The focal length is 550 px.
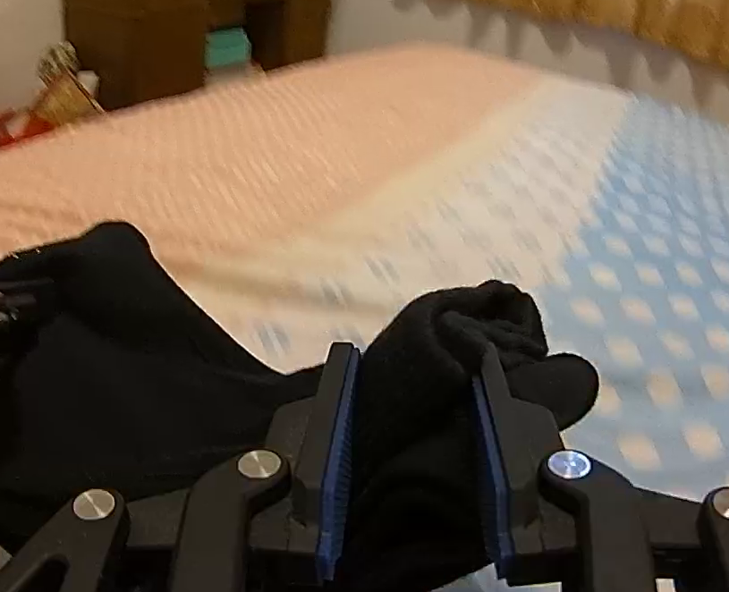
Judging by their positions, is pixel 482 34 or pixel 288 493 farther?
pixel 482 34

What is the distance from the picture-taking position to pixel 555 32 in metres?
1.903

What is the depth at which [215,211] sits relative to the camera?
52.2cm

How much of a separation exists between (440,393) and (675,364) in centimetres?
39.3

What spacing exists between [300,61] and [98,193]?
78.51 inches

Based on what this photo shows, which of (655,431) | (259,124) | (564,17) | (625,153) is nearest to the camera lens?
(655,431)

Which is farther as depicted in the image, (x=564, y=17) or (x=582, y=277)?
(x=564, y=17)

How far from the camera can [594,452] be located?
13.14 inches

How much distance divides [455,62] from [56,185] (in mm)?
1012

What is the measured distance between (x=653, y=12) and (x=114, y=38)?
1.936m

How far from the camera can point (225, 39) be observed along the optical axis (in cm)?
194.1

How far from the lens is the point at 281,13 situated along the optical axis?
2.072 m

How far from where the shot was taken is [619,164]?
77.7 cm

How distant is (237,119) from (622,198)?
0.531 m

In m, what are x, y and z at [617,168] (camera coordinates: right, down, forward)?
(0.385, -0.186, 0.760)

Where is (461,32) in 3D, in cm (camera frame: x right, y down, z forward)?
(40.0, -109.0, 208.4)

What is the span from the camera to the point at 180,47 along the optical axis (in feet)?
5.558

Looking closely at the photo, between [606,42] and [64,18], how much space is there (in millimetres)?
2116

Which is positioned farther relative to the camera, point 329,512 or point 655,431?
point 655,431

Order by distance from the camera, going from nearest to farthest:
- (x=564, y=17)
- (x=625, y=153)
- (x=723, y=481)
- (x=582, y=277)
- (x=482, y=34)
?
(x=723, y=481)
(x=582, y=277)
(x=625, y=153)
(x=564, y=17)
(x=482, y=34)

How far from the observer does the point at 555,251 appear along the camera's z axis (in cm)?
53.8

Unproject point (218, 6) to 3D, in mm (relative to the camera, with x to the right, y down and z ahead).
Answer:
(-582, -1086, 1856)

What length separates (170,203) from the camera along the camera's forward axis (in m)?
0.515
